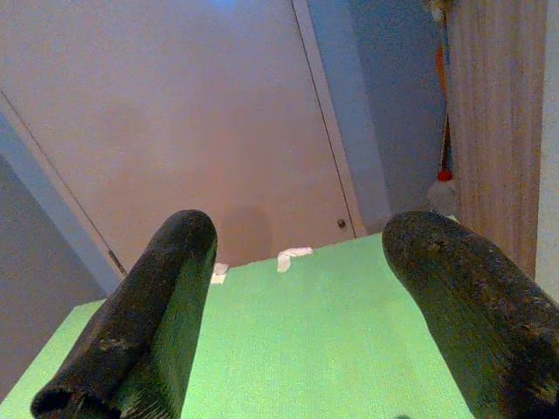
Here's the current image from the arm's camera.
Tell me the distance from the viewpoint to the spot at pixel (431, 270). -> About 8.1 centimeters.
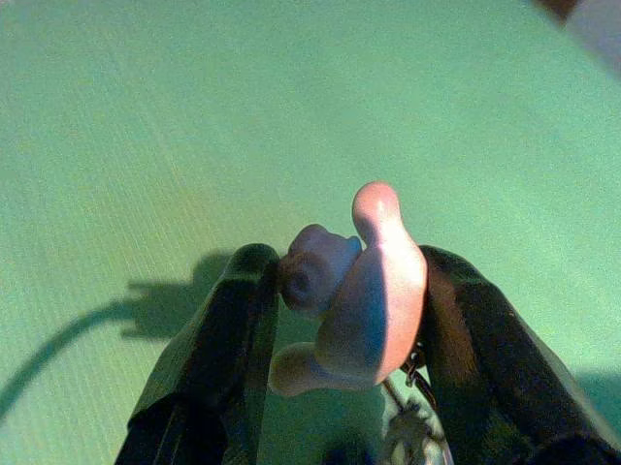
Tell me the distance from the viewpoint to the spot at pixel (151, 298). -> About 14.7 centimeters.
